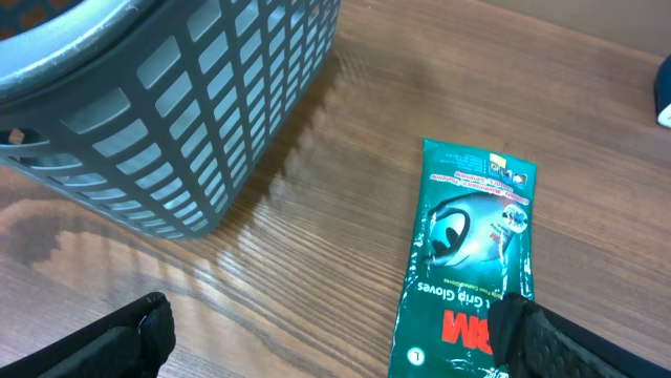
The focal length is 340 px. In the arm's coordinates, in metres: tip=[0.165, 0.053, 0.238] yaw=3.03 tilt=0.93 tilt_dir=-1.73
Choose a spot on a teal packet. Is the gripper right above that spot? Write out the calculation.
Teal packet: pixel (469, 264)
Going straight down, the gripper lands at: (318, 347)
Offset right in the picture ≈ 0.154 m
Offset up in the picture ≈ 0.080 m
Picture right, in the arm's axes = (cos(yaw), sin(yaw)) = (cos(3.03), sin(3.03)) = (-0.994, 0.111)
Picture up, in the arm's axes = (-sin(yaw), cos(yaw)) = (-0.111, -0.994)
Move = offset right × picture right + offset up × picture up = 0.154 × (-0.994, 0.111) + 0.080 × (-0.111, -0.994) = (-0.162, -0.062) m
Target = tip + move = (0.165, 0.053) + (-0.162, -0.062) = (0.003, -0.009) m
Length of the move = √((-0.162)² + (-0.062)²) = 0.173 m
Lined up (within 0.02 m)? 0.173 ≥ 0.02, so no
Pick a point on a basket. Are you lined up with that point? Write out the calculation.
Basket: pixel (143, 114)
Going straight down, the gripper lands at: (318, 347)
Offset right in the picture ≈ -0.093 m
Offset up in the picture ≈ 0.094 m
Picture right, in the arm's axes = (cos(yaw), sin(yaw)) = (cos(3.03), sin(3.03)) = (-0.994, 0.111)
Picture up, in the arm's axes = (-sin(yaw), cos(yaw)) = (-0.111, -0.994)
Move = offset right × picture right + offset up × picture up = -0.093 × (-0.994, 0.111) + 0.094 × (-0.111, -0.994) = (0.082, -0.104) m
Target = tip + move = (0.165, 0.053) + (0.082, -0.104) = (0.247, -0.051) m
Length of the move = √(0.082² + (-0.104)²) = 0.132 m
Lined up (within 0.02 m)? 0.132 ≥ 0.02, so no
